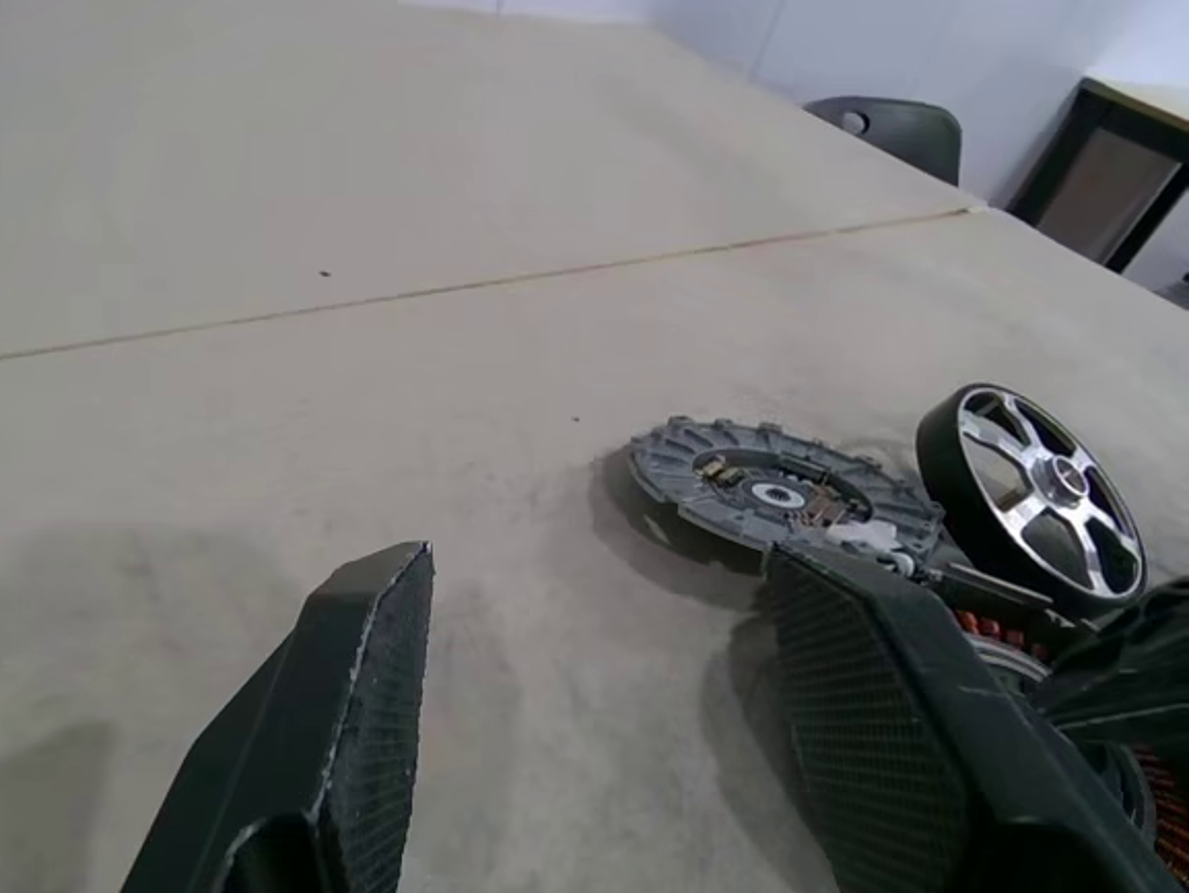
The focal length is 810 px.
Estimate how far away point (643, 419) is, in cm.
26.4
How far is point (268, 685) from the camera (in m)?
0.071
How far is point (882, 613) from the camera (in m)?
0.076
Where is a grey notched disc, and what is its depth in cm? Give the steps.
Location: (761, 485)
Opposite edges: (633, 439), (931, 547)
Apparent size = √((931 - 633)² + (547 - 439)²) = 317 px
Physical size ≈ 8.4 cm
Distance from the camera = focal length × physical size / apparent size = 810 × 8.4 / 317 = 21.5 cm
